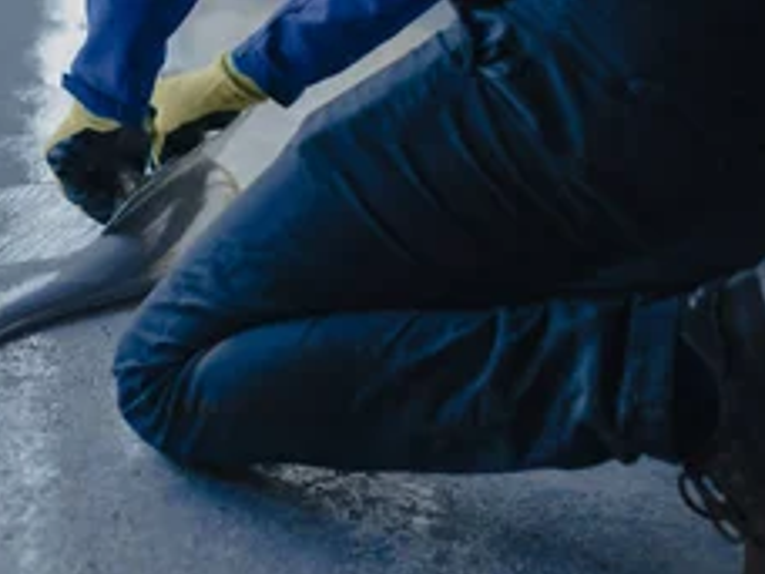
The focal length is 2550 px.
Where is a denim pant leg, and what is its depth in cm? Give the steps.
Position in the image: (414, 290)
Edges: (119, 391), (676, 169)
Size in the image = sqrt((676 - 119)**2 + (391 - 169)**2) = 600 px
True size ~ 45.6 cm
Depth = focal length * true size / size in the image = 2550 * 45.6 / 600 = 193.8 cm
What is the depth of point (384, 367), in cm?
193.9
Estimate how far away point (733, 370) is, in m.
1.771
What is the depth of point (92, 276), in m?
2.547
